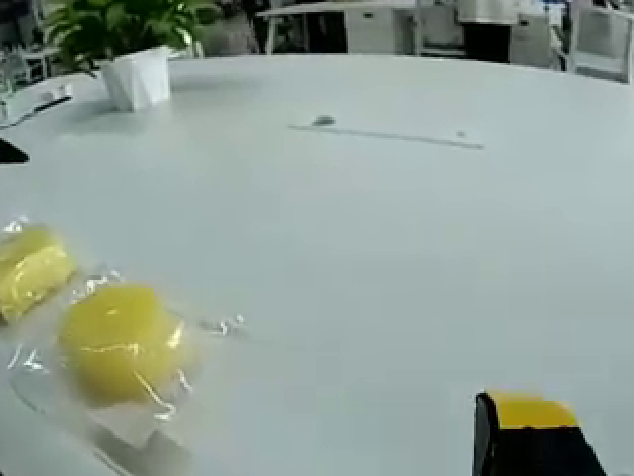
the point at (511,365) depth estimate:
25 centimetres.
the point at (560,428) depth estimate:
9 centimetres.
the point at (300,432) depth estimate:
22 centimetres.
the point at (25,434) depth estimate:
21 centimetres.
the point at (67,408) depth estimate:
23 centimetres.
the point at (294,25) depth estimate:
364 centimetres.
